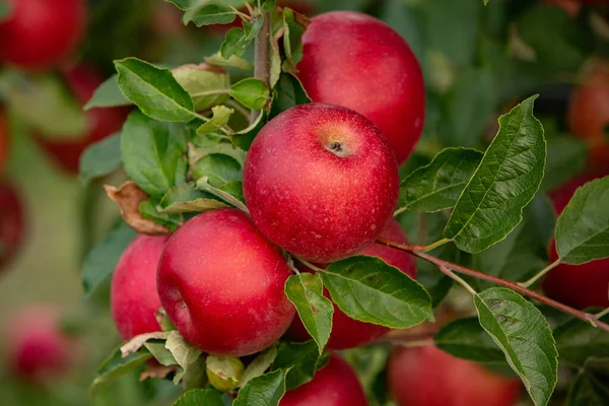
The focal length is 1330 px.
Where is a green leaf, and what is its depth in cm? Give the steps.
Pixel: (500, 182)
Endpoints: (466, 251), (535, 96)
Size in the image = √((535 − 466)² + (251 − 96)²) = 170 px
Actual size ≈ 8.0 cm
Depth = focal length × actual size / size in the image = 1330 × 8.0 / 170 = 62.6 cm
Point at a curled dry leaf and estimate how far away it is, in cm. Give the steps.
Pixel: (132, 208)
Endpoints: (109, 185), (156, 234)
Size in the image = √((156 − 109)² + (234 − 185)²) = 68 px
Actual size ≈ 3.7 cm
Depth = focal length × actual size / size in the image = 1330 × 3.7 / 68 = 72.4 cm
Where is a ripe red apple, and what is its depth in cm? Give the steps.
Pixel: (321, 181)
Endpoints: (280, 114), (359, 250)
Size in the image = √((359 − 280)² + (250 − 114)²) = 157 px
Actual size ≈ 7.2 cm
Depth = focal length × actual size / size in the image = 1330 × 7.2 / 157 = 61.0 cm
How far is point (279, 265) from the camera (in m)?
0.636
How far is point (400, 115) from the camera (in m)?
0.683
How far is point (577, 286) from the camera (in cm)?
75.0
